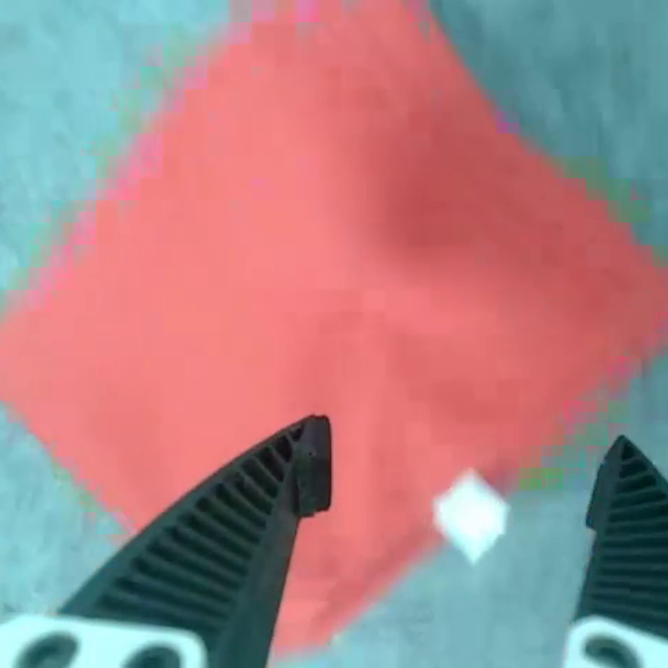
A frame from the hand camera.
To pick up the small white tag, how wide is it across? It measures about 22 millimetres.
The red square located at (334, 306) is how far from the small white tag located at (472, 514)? ~80 millimetres
